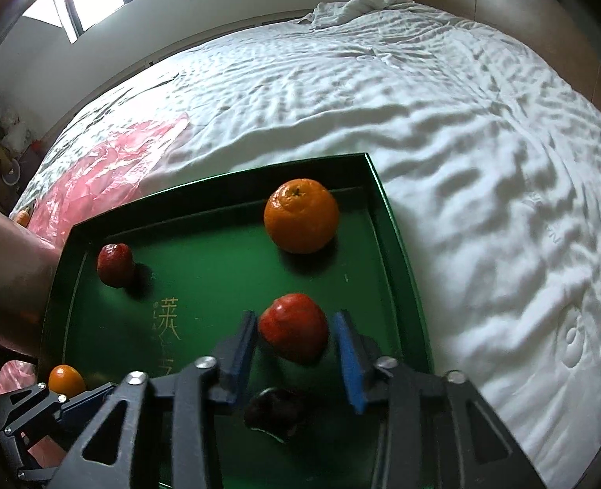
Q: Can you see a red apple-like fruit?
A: yes
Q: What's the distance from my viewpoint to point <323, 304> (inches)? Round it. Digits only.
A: 5
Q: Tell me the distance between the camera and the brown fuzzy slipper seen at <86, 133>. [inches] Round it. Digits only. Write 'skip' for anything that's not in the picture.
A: skip
